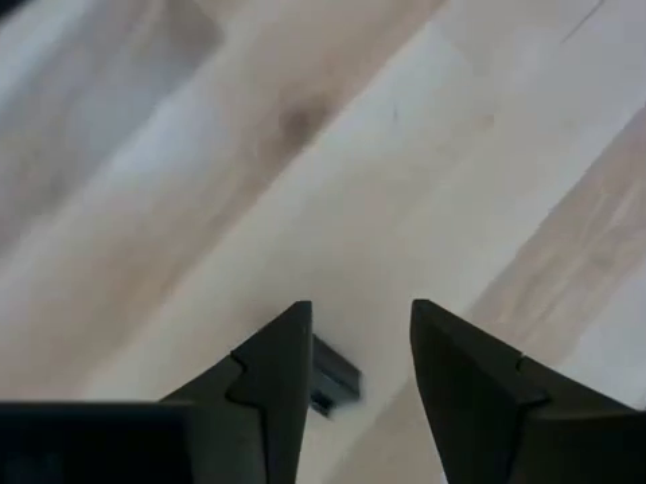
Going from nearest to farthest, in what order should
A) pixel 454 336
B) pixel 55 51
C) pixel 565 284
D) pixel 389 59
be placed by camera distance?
pixel 454 336
pixel 55 51
pixel 389 59
pixel 565 284

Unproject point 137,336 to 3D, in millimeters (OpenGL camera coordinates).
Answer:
(-62, -32, -145)

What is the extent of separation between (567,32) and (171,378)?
0.197 metres

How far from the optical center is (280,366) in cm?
7.1

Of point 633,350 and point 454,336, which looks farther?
point 633,350

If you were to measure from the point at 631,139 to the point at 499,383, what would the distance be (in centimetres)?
16.5

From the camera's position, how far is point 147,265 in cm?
14.4

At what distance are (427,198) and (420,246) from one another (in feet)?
0.060

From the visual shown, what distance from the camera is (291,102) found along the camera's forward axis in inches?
5.91

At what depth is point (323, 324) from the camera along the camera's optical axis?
0.517 ft

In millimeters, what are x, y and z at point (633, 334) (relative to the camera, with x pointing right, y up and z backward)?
(134, -40, -185)

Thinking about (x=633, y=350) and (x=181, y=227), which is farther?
(x=633, y=350)

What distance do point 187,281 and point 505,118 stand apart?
13.2 cm

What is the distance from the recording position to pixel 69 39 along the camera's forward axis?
13.5 cm

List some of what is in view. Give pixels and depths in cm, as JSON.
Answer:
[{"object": "clip", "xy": [331, 377], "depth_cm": 15.4}]

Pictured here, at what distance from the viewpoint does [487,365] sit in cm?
7.0

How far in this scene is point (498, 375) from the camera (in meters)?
0.067

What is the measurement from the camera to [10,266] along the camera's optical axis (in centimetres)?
13.6
